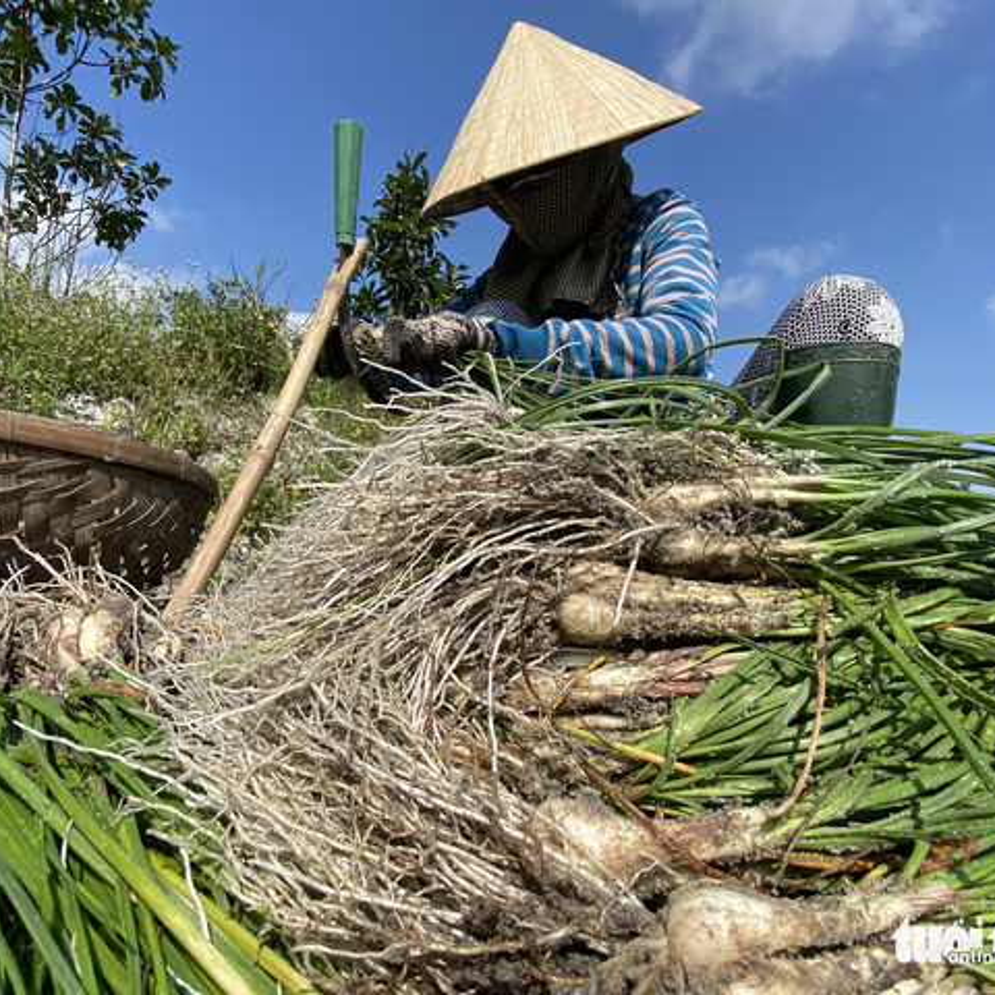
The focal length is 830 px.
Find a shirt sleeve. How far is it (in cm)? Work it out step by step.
Location: (645, 307)
Opposite edges: (562, 370), (707, 245)
Size in the image = sqrt((707 - 562)^2 + (370 - 245)^2) = 191 px
True size ≈ 26.5 cm
Depth = focal length * true size / size in the image = 830 * 26.5 / 191 = 115.2 cm
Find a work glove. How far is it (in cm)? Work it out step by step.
Location: (436, 340)
Opposite edges: (382, 347), (496, 334)
Size in the image = sqrt((496 - 382)^2 + (347 - 334)^2) = 115 px
True size ≈ 14.0 cm
Depth = focal length * true size / size in the image = 830 * 14.0 / 115 = 101.0 cm
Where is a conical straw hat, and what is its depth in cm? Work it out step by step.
Location: (546, 115)
Opposite edges: (423, 206), (639, 75)
Size in the image = sqrt((639 - 423)^2 + (206 - 75)^2) = 253 px
True size ≈ 37.0 cm
Depth = focal length * true size / size in the image = 830 * 37.0 / 253 = 121.4 cm
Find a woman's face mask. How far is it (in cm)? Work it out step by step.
Location: (556, 200)
Opposite edges: (508, 224), (620, 162)
Size in the image = sqrt((620 - 508)^2 + (224 - 162)^2) = 128 px
True size ≈ 20.1 cm
Depth = focal length * true size / size in the image = 830 * 20.1 / 128 = 130.3 cm
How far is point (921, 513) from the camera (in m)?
0.656
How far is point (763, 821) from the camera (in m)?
0.549
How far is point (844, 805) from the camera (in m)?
0.553
